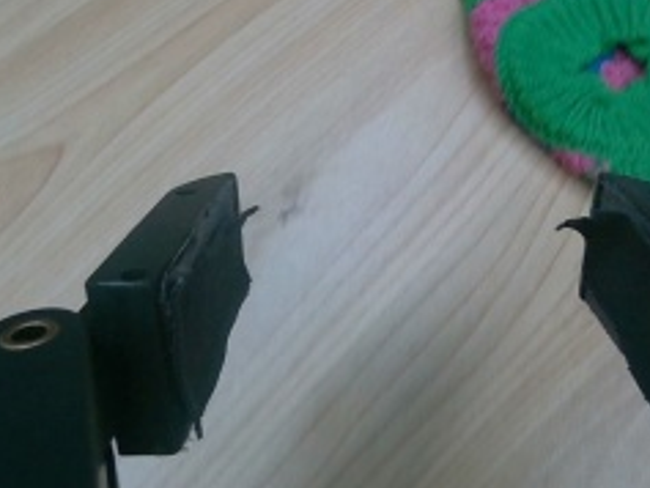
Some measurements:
1. Less than 80 millimeters between the lens and point (484,215)?
nope
2. Taking depth into account, what's the distance between point (451,322) and point (168,259)?
83 millimeters
3. What's farther from the viewpoint: point (451,322) or point (604,215)?
point (451,322)
